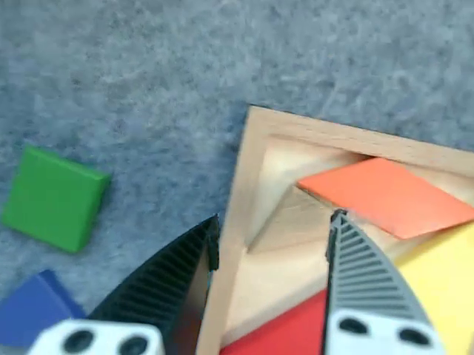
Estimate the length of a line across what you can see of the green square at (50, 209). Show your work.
True size ~ 3.6 cm
Edge pixels: (39, 239), (69, 160)
Apparent size = sqrt((69 - 39)**2 + (239 - 160)**2) = 85 px
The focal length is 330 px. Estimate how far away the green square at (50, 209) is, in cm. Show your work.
Distance = focal length * true size / apparent size = 330 * 3.6 / 85 = 14.0 cm
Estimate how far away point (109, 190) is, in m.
0.15
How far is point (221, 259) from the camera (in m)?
0.14
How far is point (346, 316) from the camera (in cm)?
7.6
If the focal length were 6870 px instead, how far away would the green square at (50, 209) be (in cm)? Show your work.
Distance = focal length * true size / apparent size = 6870 * 3.6 / 85 = 291.0 cm
